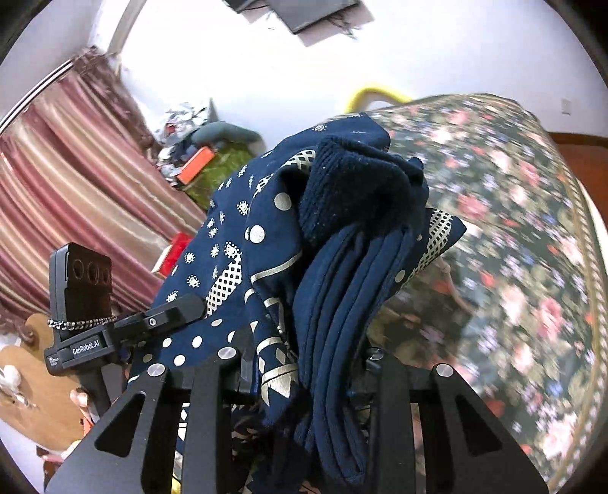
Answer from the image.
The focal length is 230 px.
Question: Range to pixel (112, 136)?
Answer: 49.6 inches

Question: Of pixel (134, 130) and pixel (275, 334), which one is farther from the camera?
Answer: Pixel (134, 130)

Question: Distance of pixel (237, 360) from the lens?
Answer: 3.1 inches

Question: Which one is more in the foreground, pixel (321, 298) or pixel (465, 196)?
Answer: Pixel (321, 298)

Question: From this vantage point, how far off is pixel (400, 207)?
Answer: 3.5 inches

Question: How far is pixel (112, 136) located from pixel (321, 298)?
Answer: 82.6 inches

